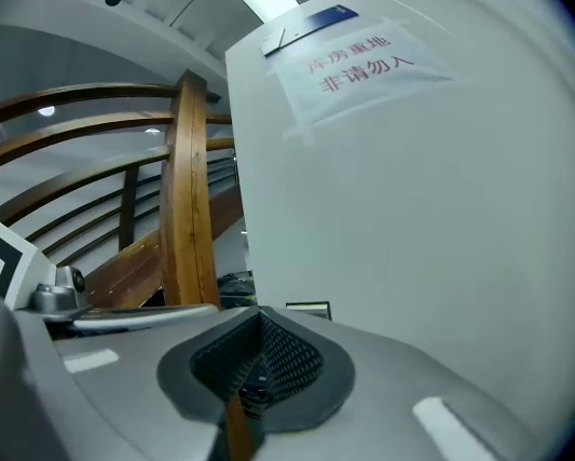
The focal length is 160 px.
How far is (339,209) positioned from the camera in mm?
235

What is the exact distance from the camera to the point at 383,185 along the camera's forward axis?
211 millimetres

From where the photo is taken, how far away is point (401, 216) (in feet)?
0.654

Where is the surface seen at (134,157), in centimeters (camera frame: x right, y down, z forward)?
(-52.3, -25.9, 39.2)

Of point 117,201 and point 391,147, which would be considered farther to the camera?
point 117,201

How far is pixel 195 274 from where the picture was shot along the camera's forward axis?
48.1 centimetres

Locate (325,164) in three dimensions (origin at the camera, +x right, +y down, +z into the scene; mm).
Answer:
(61, -104, 247)

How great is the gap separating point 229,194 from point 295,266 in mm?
817

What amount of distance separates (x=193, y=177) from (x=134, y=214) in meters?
1.459

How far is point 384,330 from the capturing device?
194 mm

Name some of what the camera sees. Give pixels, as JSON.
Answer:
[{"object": "key", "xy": [250, 382]}, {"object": "small white rectangular label", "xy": [452, 443]}]

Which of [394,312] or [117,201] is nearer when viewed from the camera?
[394,312]

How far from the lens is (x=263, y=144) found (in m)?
0.300

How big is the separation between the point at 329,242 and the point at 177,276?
1.523ft

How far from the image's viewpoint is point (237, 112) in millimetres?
340

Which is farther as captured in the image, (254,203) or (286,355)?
(254,203)

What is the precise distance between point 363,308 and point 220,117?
119.8 cm

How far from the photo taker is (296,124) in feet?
0.892
